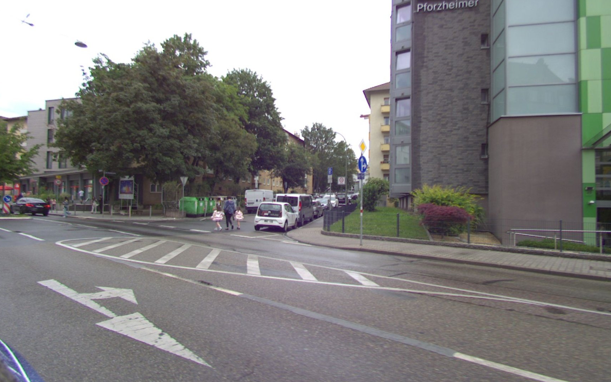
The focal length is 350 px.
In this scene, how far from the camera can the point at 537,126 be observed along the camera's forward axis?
48.6ft

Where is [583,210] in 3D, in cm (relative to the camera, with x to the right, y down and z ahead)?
(1104, 73, 1437)

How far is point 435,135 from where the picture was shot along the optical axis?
17.6 m

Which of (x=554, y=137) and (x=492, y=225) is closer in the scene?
(x=554, y=137)

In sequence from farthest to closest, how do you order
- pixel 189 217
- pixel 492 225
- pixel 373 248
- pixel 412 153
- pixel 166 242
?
pixel 189 217, pixel 412 153, pixel 492 225, pixel 166 242, pixel 373 248

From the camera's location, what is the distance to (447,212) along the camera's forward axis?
12.5 m

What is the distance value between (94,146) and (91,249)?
81.3ft

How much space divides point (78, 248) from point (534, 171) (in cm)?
1682

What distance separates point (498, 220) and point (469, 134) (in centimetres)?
422

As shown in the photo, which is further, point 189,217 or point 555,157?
point 189,217

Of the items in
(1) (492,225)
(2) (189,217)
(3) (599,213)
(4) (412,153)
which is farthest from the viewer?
(2) (189,217)

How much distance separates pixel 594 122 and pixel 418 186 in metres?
7.22

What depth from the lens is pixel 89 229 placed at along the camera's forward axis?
17.1 m

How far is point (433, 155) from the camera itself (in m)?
17.6

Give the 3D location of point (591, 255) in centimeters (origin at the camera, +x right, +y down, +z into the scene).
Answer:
(780, 173, 989)

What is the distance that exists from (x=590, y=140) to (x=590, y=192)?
203 centimetres

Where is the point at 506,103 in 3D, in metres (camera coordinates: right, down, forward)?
(8.59, -3.65, 15.32)

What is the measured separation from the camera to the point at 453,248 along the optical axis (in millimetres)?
12111

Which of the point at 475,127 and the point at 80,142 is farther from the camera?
the point at 80,142

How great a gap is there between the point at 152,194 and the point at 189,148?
21500 mm

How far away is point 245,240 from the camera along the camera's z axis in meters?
13.9

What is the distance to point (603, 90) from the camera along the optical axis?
563 inches

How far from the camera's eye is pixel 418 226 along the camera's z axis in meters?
15.2
